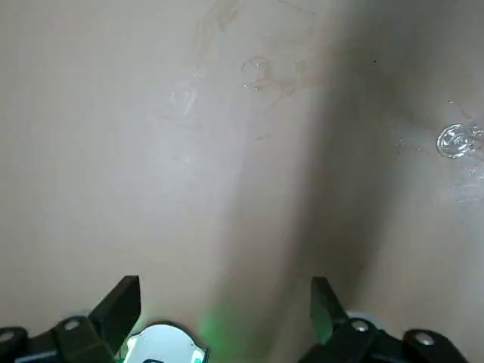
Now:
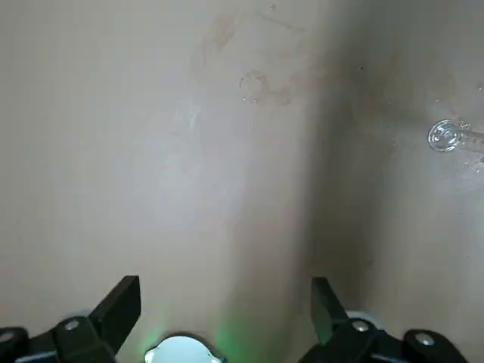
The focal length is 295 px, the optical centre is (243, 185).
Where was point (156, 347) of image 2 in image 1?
[138, 333]
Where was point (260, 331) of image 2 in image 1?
[246, 325]
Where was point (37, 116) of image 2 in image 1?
[22, 88]
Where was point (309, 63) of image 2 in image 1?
[318, 52]
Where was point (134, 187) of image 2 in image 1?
[123, 172]
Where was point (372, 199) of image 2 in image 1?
[372, 201]
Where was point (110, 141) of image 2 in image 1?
[100, 120]
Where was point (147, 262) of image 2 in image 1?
[135, 249]
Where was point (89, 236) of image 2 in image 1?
[75, 218]
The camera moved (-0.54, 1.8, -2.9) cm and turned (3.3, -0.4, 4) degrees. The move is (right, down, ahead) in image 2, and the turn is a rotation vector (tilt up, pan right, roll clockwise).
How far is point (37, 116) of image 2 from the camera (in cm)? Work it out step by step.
Match in image 1: (22, 88)
Lens distortion: small
Without the rotation = (22, 88) rotated by (-3.3, 0.4, -4) degrees = (23, 122)
Shift in x = 23 - 37 = -14 px
Pixels from centre = 23 - 243 = -220 px
Depth = (focal length × move right - pixels from centre × move ahead) / shift = (295 × (-0.54) - (-220) × (-2.9)) / (-14) = (-159.3 - 638) / (-14) = -797.3 / (-14) = 56.9 cm
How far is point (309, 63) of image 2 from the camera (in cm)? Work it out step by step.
Match in image 1: (318, 52)
Lens distortion: small
Without the rotation = (318, 52) rotated by (-3.3, 0.4, -4) degrees = (310, 67)
Shift in y = 67 - 63 = 4 px, too small to triangulate
Estimated depth ≈ 52.1 cm
